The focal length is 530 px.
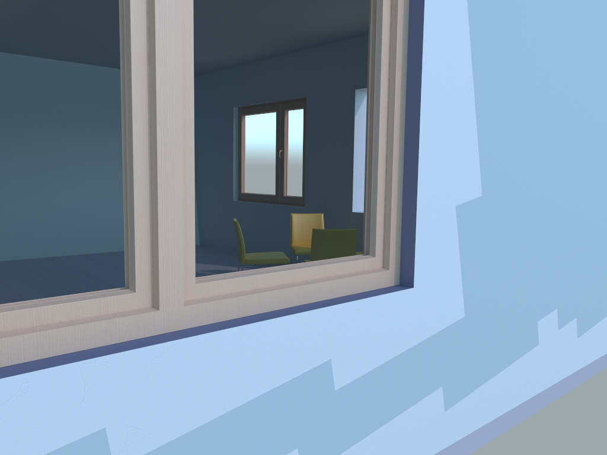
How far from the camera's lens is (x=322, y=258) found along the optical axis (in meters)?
4.08

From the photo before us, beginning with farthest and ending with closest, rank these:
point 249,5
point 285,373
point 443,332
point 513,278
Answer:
1. point 249,5
2. point 513,278
3. point 443,332
4. point 285,373

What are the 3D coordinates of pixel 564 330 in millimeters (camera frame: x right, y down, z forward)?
(1435, 565, 2889)

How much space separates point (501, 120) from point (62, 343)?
189cm

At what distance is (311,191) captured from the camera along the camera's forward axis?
6.00m

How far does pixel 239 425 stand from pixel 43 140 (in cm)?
619

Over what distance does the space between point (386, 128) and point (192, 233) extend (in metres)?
0.85

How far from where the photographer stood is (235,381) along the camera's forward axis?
4.71 feet

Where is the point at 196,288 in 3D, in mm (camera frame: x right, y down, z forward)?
(-292, 167, 1433)

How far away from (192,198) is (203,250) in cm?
609

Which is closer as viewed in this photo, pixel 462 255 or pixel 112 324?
pixel 112 324

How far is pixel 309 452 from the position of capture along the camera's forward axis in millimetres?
1651

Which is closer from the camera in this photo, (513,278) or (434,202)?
(434,202)

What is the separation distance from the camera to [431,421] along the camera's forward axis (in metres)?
2.09

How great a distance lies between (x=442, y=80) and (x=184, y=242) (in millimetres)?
1149

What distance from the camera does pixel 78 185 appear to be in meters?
6.83

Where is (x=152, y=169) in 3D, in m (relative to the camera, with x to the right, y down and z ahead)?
(-0.38, -0.15, 1.31)

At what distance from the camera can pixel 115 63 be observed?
6.90 metres

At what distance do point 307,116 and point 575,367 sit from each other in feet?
12.8

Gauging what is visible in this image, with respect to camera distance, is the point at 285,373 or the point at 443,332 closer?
the point at 285,373

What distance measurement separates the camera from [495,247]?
2.30 meters

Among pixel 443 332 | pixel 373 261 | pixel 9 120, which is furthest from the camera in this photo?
pixel 9 120

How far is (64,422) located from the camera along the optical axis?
1140mm
